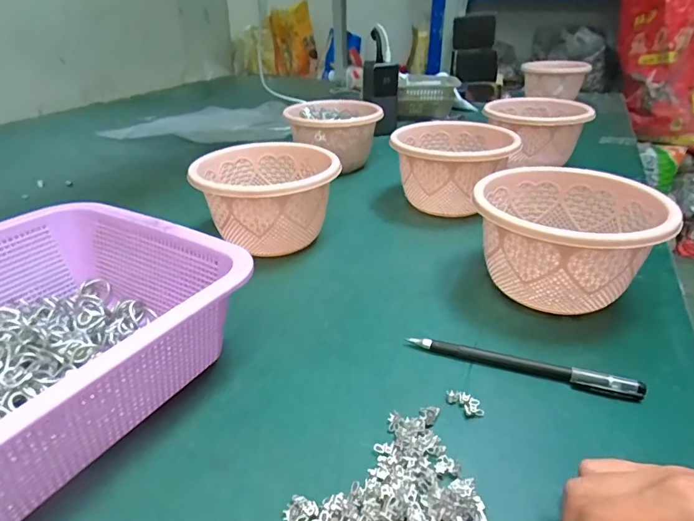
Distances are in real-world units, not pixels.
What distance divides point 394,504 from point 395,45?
2020 mm

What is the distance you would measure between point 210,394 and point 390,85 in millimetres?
660

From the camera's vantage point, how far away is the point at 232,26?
219.5 centimetres

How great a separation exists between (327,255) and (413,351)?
6.50 inches

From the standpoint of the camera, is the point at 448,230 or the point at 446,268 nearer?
the point at 446,268

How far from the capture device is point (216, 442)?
0.266 m

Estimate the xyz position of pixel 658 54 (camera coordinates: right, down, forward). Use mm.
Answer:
(1455, -961, 2076)

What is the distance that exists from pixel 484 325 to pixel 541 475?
13.1 cm

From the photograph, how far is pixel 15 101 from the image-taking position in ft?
5.362

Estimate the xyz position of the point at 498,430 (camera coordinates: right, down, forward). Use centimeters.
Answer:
(9.2, 10.3, 26.9)

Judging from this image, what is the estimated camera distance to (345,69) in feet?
3.786

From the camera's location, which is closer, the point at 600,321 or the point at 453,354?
the point at 453,354

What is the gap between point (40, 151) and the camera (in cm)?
75.9

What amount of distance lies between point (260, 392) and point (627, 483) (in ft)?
0.689

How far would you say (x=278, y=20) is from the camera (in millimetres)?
2144

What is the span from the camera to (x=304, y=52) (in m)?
2.262

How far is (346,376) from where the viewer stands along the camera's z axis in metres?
0.314

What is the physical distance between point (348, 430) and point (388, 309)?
12.6cm

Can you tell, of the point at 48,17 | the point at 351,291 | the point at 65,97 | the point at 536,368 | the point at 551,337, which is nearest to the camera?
the point at 536,368

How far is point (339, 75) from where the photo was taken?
3.922 feet

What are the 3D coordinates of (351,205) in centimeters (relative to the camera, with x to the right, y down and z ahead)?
(0.6, -6.9, 56.2)

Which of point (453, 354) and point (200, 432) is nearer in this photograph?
point (200, 432)

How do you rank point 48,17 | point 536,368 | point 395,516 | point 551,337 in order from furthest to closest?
point 48,17 > point 551,337 > point 536,368 > point 395,516
